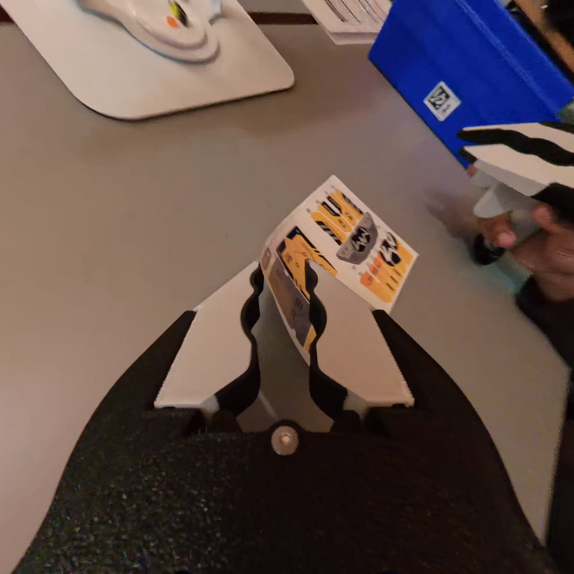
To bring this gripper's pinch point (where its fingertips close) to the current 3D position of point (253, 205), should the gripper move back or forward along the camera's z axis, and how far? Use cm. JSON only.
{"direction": "forward", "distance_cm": 5.5}

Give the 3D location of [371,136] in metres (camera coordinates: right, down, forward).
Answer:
(0.109, -0.195, 0.312)

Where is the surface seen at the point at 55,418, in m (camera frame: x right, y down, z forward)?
(-0.116, 0.066, 0.121)

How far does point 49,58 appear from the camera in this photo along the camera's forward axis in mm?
174

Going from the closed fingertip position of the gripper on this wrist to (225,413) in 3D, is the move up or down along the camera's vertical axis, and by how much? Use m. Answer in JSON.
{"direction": "down", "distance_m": 0.046}

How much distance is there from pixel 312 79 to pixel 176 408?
0.381m

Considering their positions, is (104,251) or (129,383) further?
(104,251)

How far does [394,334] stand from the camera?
0.085 metres

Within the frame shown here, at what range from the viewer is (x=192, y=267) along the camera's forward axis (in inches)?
6.74

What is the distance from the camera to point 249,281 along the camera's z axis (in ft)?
0.369

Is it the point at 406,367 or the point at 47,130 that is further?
the point at 47,130

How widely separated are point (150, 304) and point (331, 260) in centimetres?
14.9

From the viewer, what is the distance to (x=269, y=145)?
0.778 feet

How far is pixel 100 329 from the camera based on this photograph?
0.140 m

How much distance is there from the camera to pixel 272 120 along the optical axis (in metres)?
0.250

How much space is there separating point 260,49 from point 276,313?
303 millimetres

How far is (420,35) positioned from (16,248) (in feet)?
1.618

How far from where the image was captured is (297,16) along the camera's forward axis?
33.3cm

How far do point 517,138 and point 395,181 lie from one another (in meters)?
0.118

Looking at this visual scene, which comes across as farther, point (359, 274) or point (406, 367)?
point (359, 274)

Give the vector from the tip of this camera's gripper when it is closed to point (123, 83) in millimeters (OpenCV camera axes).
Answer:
(-130, -148, 39)

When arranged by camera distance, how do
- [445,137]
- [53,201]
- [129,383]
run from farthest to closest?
1. [445,137]
2. [53,201]
3. [129,383]

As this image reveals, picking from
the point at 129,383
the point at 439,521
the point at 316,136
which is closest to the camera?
the point at 439,521

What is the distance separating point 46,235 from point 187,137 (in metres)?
0.127

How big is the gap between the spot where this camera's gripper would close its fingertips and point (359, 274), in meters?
0.103

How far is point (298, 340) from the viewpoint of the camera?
17.3 cm

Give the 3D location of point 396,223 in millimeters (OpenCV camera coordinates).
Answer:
(125, -72, 275)
